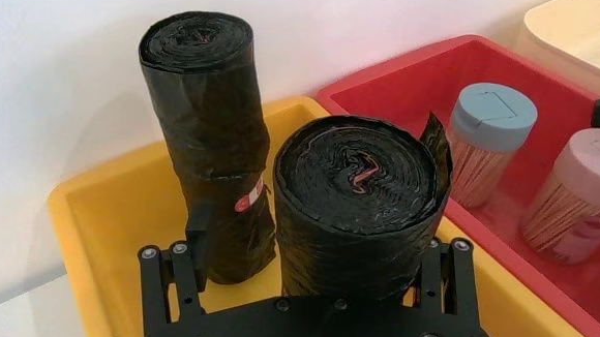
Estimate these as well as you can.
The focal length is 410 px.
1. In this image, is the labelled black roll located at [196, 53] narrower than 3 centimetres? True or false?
false
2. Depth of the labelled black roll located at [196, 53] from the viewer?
It's 14.9 centimetres away.
